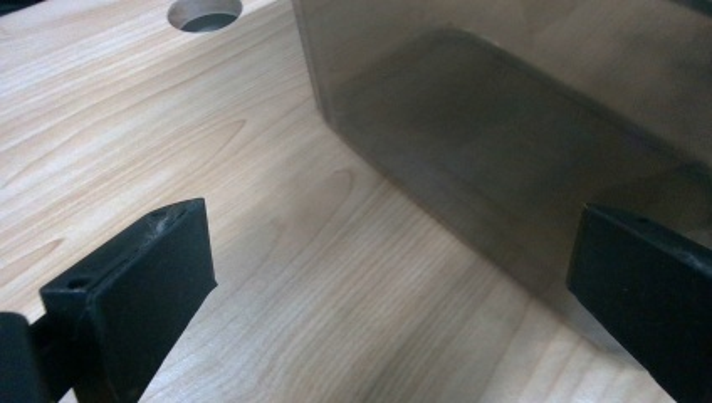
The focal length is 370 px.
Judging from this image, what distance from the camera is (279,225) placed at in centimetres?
16.2

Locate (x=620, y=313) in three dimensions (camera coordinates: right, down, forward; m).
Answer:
(0.055, 0.023, 0.075)

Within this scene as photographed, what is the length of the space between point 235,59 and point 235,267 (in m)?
0.135

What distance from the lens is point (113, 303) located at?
2.29 inches

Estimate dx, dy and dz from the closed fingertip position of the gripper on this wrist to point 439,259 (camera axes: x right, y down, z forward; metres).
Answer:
(0.025, 0.017, 0.040)

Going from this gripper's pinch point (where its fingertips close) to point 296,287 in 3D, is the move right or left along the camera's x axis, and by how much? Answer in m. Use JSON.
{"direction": "left", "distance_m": 0.034}

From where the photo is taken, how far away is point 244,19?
243mm

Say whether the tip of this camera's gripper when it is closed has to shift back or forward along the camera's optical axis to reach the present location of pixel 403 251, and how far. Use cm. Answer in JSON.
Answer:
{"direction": "forward", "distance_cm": 4.2}

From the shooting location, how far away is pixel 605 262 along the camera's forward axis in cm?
7.7

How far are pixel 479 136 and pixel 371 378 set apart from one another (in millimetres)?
91

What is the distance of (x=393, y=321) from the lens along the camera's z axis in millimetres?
141

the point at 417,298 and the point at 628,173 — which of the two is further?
the point at 417,298

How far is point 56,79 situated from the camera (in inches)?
8.32

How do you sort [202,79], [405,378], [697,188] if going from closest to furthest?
[697,188], [405,378], [202,79]

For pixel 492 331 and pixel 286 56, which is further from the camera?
pixel 286 56

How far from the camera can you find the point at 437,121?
113 mm

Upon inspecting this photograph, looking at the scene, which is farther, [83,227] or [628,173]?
[83,227]

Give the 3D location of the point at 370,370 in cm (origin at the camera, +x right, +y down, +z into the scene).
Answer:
(0.5, 6.1, 13.1)

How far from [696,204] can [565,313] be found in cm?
7.8

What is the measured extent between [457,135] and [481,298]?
2.83 inches

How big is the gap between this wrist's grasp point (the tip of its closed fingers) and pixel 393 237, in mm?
47

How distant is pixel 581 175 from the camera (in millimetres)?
85

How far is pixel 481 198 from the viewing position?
0.123m

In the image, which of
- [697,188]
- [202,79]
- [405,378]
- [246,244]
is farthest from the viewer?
[202,79]

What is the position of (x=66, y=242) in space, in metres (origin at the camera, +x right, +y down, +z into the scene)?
(-0.126, 0.018, 0.157)

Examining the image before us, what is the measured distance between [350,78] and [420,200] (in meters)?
0.061

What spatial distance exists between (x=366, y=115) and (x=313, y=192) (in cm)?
4.4
